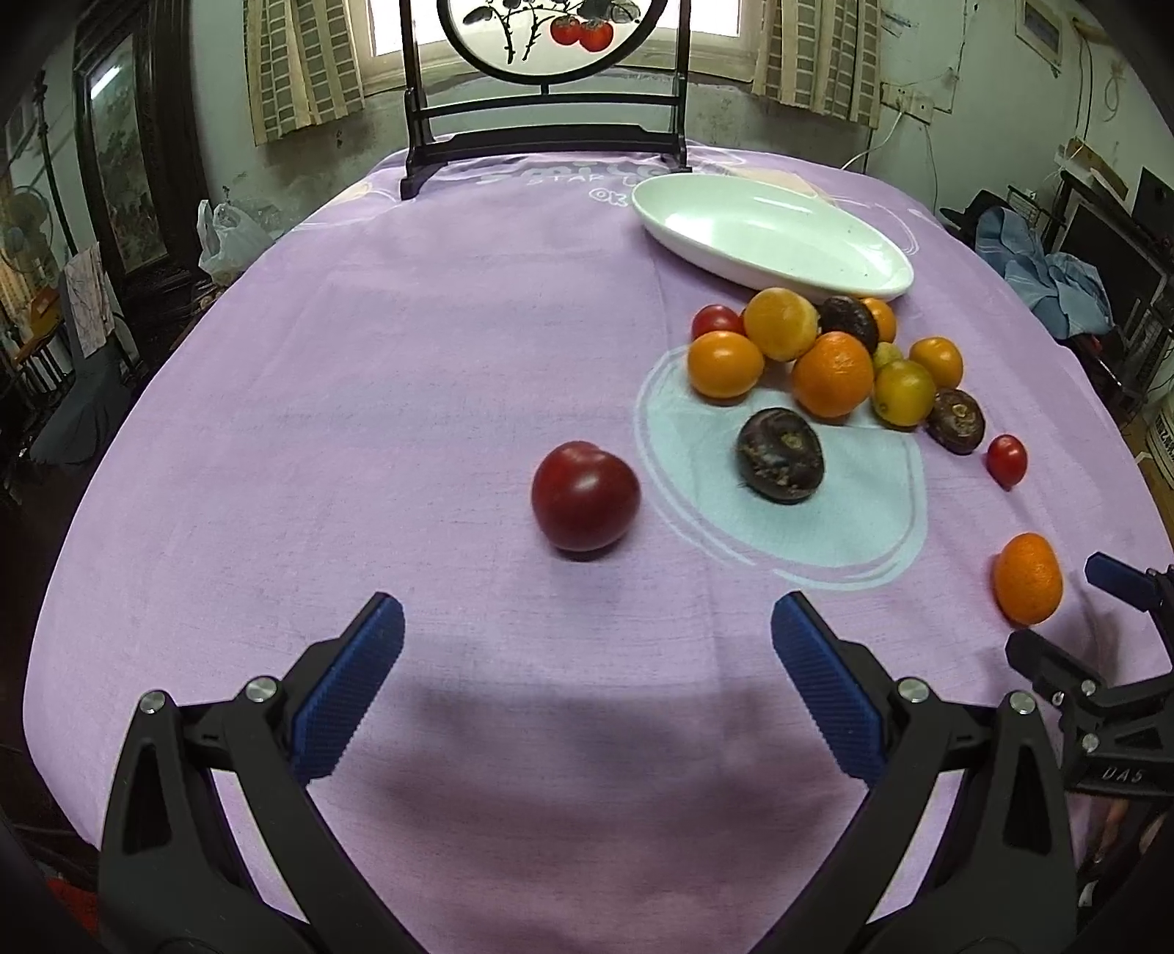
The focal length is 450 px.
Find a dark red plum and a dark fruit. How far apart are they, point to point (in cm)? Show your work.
Dark red plum: at (585, 496), depth ≈ 14.8 cm
Dark fruit: at (780, 456), depth ≈ 17.5 cm
Gap in the image plane ≈ 8.1 cm
Depth gap = 17.5 - 14.8 = 2.7 cm
Distance = √(gap in the image plane² + depth gap²) = √(8.1² + 2.7²) = 8.5 cm
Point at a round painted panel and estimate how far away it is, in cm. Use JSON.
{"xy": [547, 140], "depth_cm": 47.2}
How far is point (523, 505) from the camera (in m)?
0.180
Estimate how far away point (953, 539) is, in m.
0.163
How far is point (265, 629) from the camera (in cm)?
14.0
